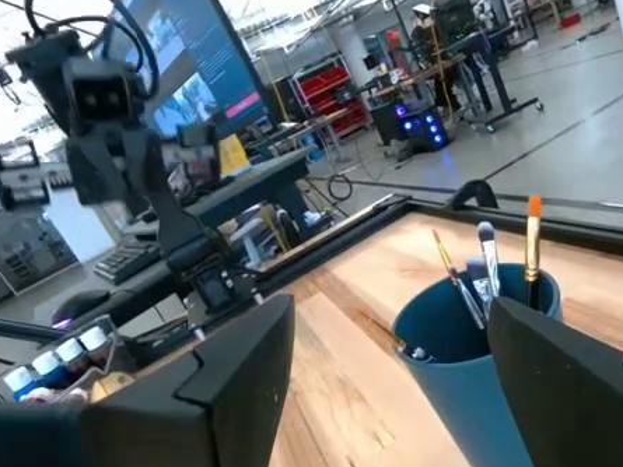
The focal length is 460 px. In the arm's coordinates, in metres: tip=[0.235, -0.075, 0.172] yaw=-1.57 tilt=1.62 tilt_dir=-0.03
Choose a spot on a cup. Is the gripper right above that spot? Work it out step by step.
Cup: at (469, 339)
Going straight down, the gripper lands: below the picture
Gap right in the picture ≈ 0.018 m
Gap up in the picture ≈ 0.142 m
Picture right, in the arm's axes = (cos(yaw), sin(yaw)) = (cos(-1.57), sin(-1.57)) = (0.001, -1.000)
Picture up, in the arm's axes = (-sin(yaw), cos(yaw)) = (1.000, 0.001)
Move = gap right × picture right + gap up × picture up = 0.018 × (0.001, -1.000) + 0.142 × (1.000, 0.001) = (0.142, -0.018) m
Goal = tip + move = (0.235, -0.075) + (0.142, -0.018) = (0.377, -0.093) m
Length of the move = √(0.142² + (-0.018)²) = 0.143 m
Lined up (within 0.02 m)? 0.143 ≥ 0.02, so no
